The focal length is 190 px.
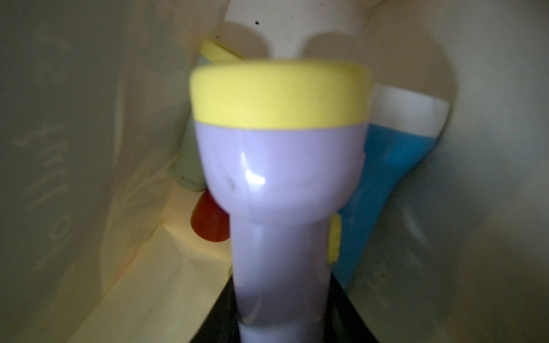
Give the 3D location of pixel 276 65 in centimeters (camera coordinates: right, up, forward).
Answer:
(0.1, 2.3, 4.5)

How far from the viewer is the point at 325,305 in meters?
0.073

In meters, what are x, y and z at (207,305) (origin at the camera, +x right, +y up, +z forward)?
(-0.066, -0.124, 0.189)

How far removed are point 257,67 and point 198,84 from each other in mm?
20

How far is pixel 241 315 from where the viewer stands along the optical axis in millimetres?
73

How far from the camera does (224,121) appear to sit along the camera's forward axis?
0.052 m

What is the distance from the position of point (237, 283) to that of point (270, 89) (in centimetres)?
6.2

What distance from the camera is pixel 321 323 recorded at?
0.072m

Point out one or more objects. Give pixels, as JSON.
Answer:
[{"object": "lilac flashlight", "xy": [279, 178]}, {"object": "pale green flashlight", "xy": [187, 154]}, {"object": "blue flashlight", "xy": [386, 184]}, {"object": "red stub", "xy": [208, 222]}]

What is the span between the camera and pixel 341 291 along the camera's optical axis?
0.080m

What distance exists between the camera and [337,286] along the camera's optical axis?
82 mm

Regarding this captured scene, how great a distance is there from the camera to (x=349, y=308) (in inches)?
2.76

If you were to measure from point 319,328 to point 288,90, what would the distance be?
0.258 feet

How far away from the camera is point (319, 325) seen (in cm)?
7.1
